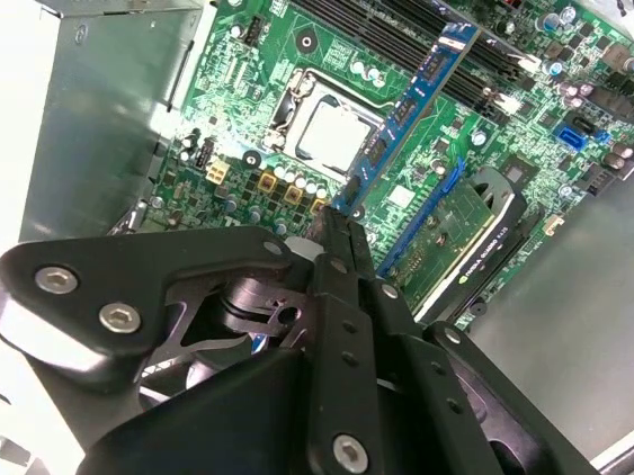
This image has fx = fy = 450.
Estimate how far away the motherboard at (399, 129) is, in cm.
26.6
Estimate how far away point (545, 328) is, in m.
0.268
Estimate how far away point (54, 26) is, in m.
0.117
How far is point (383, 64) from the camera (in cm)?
24.6
